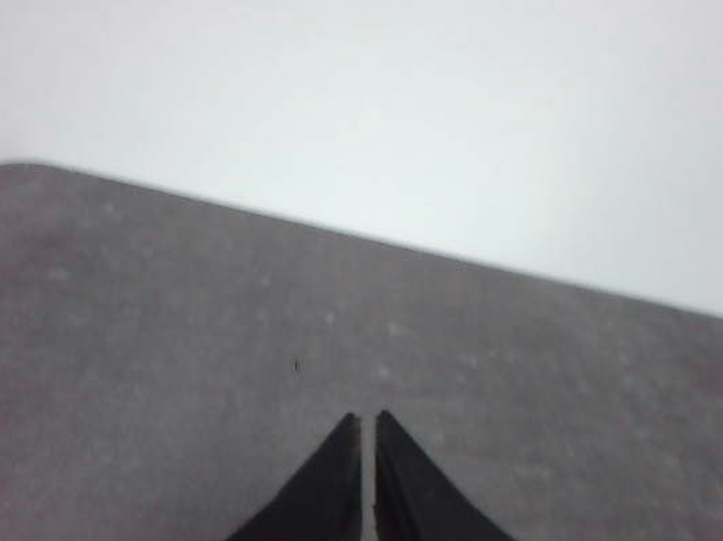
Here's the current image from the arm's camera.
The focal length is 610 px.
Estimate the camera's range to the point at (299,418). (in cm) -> Roughly 46.0 cm.
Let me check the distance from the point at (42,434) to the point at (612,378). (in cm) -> Best guess: 52.3 cm.
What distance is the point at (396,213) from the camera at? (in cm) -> It's 74.5 cm away.
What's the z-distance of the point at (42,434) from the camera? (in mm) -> About 385 mm.
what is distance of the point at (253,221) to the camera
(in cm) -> That's 71.6 cm.
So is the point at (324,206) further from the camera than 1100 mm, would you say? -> Nope.
